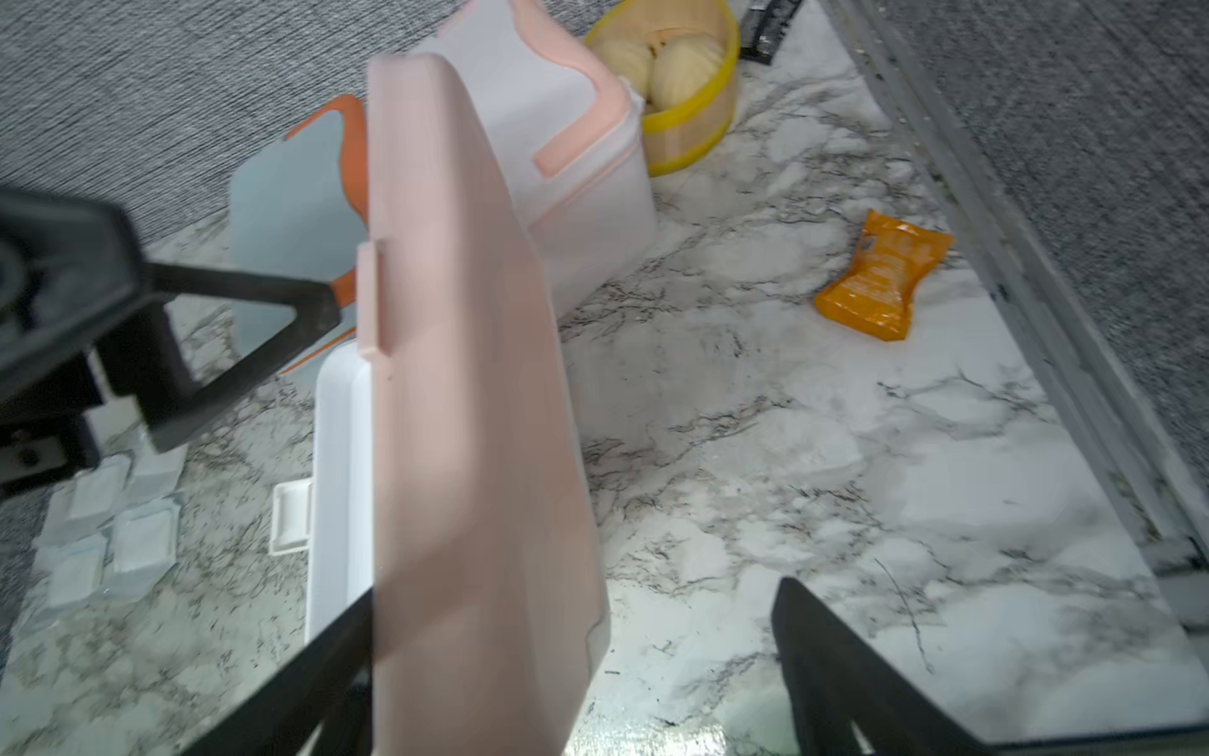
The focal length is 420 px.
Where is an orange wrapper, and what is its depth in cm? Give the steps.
Pixel: (880, 274)
Endpoints: (855, 329), (907, 222)
Apparent size = √((907 - 855)² + (329 - 222)²) = 119 px
True size ≈ 9.3 cm
Distance = focal length · true size / apparent size = 420 · 9.3 / 119 = 32.8 cm
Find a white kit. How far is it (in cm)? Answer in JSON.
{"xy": [575, 163], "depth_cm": 28.5}
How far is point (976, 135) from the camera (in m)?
0.404
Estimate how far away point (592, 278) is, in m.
0.401
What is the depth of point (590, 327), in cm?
41.4
